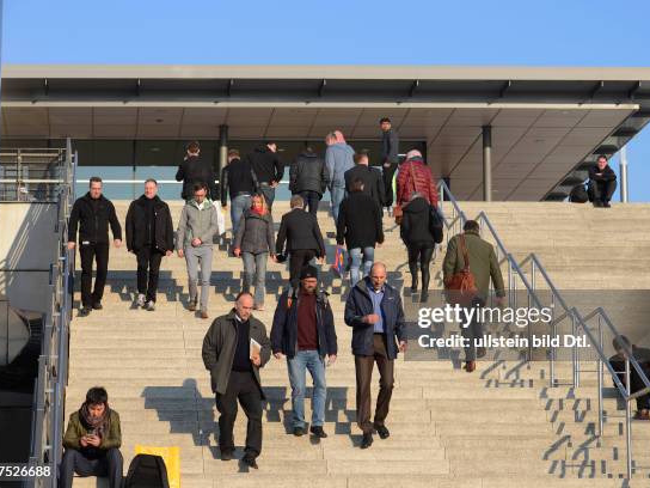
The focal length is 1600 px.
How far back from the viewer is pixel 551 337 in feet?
60.0

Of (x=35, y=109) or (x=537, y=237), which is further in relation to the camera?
(x=35, y=109)

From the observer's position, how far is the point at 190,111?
34713 mm

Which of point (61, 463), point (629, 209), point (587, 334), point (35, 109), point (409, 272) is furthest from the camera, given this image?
point (35, 109)

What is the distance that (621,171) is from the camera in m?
50.7

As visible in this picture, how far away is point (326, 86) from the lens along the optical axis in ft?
112

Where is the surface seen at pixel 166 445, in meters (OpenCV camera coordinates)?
(-1.54, 1.95, 15.51)

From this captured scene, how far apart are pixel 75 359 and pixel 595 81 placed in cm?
1926

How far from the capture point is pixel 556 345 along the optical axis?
1806cm

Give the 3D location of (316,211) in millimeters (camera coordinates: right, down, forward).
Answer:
(-128, -470, 22861)

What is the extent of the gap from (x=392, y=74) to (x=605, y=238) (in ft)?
31.7

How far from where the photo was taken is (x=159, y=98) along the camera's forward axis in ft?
112

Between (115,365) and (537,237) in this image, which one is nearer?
(115,365)

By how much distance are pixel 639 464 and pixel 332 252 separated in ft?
25.2

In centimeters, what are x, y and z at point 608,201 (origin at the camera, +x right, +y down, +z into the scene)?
(493, -74, 2773)

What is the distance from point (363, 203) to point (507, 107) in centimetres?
1514

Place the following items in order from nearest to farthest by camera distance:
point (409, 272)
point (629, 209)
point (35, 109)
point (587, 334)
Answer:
point (587, 334) < point (409, 272) < point (629, 209) < point (35, 109)

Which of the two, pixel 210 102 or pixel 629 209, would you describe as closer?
pixel 629 209

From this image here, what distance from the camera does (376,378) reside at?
17512 millimetres

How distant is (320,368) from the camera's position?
52.1 feet

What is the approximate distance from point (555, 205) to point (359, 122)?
9277 mm

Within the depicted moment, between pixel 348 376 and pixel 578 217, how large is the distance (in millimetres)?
9973

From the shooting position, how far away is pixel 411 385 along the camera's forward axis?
1726cm
